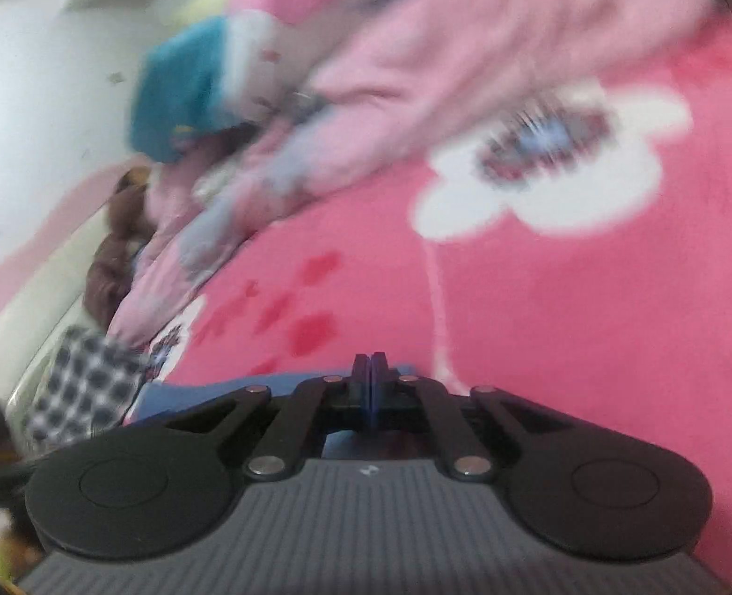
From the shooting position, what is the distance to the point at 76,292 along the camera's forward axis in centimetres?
89.3

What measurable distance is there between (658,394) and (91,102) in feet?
7.055

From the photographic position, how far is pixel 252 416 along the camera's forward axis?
78 mm

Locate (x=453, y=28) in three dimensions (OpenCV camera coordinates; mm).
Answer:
(108, -329, 328)

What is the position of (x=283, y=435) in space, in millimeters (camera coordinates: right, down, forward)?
(-17, 29, 69)

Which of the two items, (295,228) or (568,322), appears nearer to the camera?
(568,322)

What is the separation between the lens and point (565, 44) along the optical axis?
0.801 feet

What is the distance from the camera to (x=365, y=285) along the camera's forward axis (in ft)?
0.871

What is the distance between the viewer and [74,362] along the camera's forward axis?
47.1 cm

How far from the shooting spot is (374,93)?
1.379 feet

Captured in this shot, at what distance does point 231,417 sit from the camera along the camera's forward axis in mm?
75

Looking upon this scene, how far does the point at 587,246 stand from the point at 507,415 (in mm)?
119

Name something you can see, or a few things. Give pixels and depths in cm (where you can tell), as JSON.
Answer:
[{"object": "checked cloth", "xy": [83, 382], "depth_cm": 45.3}, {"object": "blue garment", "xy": [201, 392]}]

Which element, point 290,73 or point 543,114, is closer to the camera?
point 543,114

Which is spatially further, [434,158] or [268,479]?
[434,158]

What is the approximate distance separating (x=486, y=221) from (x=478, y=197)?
3.5cm

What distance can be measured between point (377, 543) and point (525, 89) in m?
0.370

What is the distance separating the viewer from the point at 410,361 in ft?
0.591
